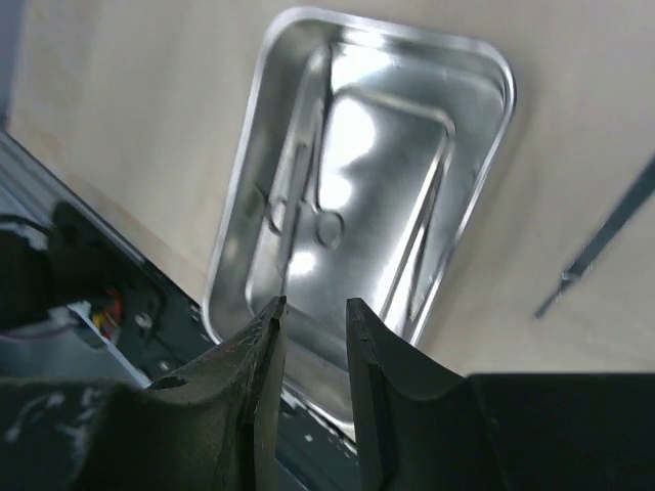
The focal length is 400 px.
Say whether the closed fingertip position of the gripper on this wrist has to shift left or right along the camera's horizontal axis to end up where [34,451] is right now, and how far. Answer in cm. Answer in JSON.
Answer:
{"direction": "left", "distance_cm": 1.8}

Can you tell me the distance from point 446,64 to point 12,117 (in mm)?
534

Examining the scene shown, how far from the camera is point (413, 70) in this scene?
0.828ft

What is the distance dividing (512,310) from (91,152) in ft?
1.410

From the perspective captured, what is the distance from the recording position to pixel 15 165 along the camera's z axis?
1.652 ft

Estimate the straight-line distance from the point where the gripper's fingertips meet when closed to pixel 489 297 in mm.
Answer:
145

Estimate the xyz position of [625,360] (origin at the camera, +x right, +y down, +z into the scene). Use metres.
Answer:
(0.164, 0.061, 0.218)

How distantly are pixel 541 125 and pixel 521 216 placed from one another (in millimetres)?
52

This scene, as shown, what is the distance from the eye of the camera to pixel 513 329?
0.244m

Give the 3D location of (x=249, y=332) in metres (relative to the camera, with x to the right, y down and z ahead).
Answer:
(-0.020, 0.022, 0.104)

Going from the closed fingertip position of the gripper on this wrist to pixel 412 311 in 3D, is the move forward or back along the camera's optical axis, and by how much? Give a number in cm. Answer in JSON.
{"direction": "forward", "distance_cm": 12.4}

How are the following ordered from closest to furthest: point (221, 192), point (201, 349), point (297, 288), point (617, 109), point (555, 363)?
point (617, 109), point (555, 363), point (297, 288), point (221, 192), point (201, 349)

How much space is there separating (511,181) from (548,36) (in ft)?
0.261

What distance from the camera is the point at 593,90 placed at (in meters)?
0.209

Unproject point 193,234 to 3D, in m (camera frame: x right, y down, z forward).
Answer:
(-0.121, -0.013, 0.364)

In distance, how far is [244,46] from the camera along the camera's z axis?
311 millimetres

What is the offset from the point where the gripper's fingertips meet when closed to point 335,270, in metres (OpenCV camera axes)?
(0.009, -0.004, 0.150)

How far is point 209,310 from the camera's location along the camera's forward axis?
0.308 meters

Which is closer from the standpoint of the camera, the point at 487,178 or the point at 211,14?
the point at 487,178

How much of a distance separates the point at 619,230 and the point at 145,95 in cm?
38.6

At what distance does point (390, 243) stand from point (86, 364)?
1.387ft

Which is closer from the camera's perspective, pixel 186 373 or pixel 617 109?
pixel 186 373

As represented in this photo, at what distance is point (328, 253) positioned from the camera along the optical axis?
30.0 cm

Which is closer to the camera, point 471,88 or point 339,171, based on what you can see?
point 471,88

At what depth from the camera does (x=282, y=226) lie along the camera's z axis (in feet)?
1.035

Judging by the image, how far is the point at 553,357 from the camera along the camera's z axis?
23.6 centimetres

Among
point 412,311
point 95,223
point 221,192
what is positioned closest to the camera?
point 412,311
